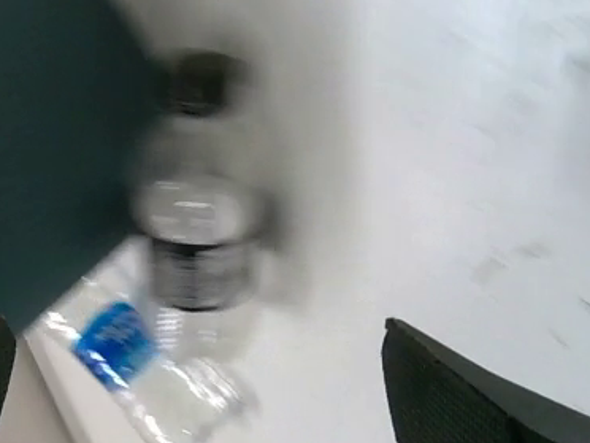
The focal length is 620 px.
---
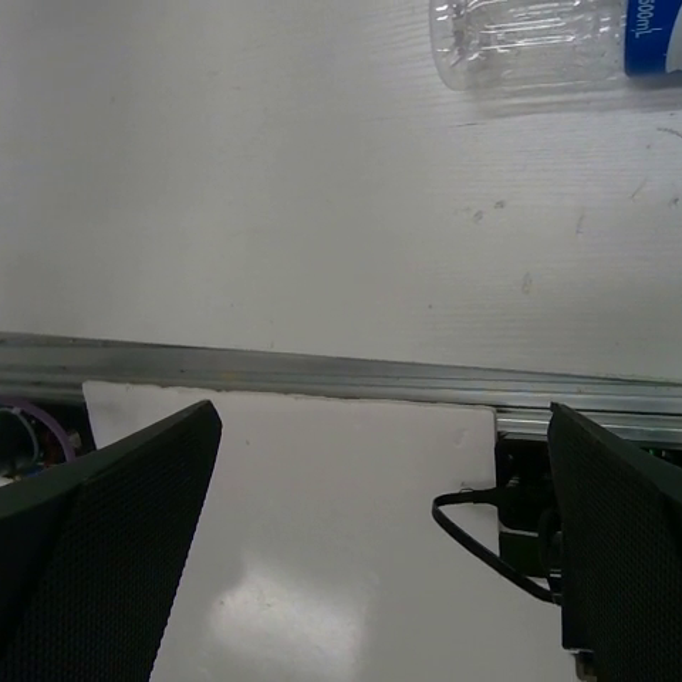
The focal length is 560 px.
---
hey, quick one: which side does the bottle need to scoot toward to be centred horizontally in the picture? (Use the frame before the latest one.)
Right
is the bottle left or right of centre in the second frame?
Right
